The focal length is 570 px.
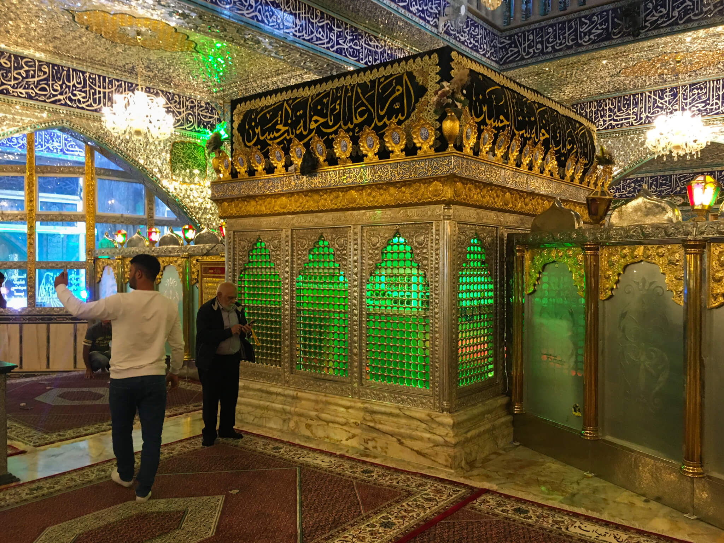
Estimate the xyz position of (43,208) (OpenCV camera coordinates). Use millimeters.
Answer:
(-4302, -852, 7707)

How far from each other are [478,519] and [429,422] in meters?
0.79

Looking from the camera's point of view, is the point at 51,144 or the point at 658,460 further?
the point at 51,144

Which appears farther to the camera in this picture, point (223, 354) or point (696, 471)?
point (223, 354)

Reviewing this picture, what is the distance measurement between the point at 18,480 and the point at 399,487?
203cm

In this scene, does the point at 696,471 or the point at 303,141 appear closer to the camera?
the point at 696,471

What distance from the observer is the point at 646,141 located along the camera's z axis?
329 inches

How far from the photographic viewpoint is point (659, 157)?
949 centimetres

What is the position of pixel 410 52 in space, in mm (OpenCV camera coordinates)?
(634, -2871, 7496)

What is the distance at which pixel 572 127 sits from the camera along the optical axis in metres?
4.34

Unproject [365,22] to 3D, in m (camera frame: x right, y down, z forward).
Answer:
(0.04, -2.88, 6.60)

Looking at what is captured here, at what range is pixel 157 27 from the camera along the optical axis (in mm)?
6086

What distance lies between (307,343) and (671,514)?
2.28 metres

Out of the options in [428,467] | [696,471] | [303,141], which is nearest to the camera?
[696,471]

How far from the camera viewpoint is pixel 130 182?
8570 mm

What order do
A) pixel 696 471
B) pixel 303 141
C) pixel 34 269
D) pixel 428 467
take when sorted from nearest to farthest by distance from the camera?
pixel 696 471 → pixel 428 467 → pixel 303 141 → pixel 34 269

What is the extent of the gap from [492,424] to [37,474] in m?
2.62

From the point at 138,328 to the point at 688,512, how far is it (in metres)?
2.65

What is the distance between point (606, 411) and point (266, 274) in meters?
2.38

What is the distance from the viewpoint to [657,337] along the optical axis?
2.79 metres

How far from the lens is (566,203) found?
13.9 ft

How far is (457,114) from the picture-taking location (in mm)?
3096

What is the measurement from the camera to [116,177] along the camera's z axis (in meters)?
8.30
